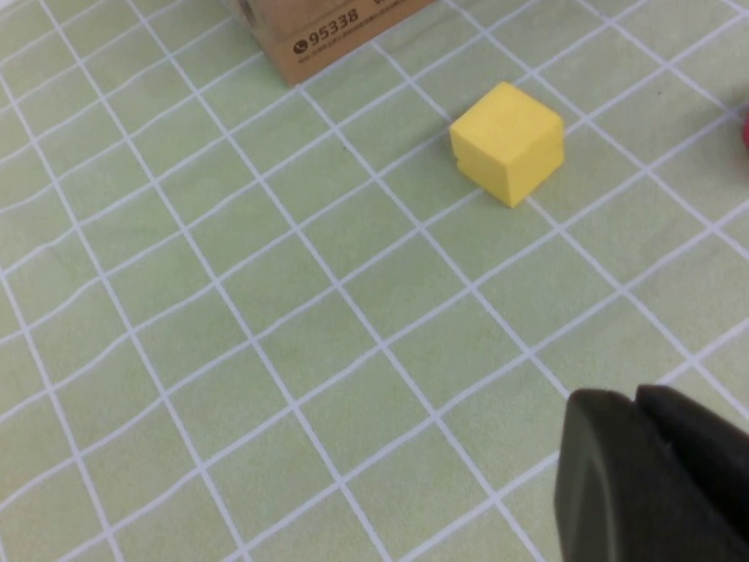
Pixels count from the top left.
distance from camera to the yellow cube located at (506, 142)? -> 0.381 m
The yellow cube located at (506, 142) less wide than 0.03 m? -> nope
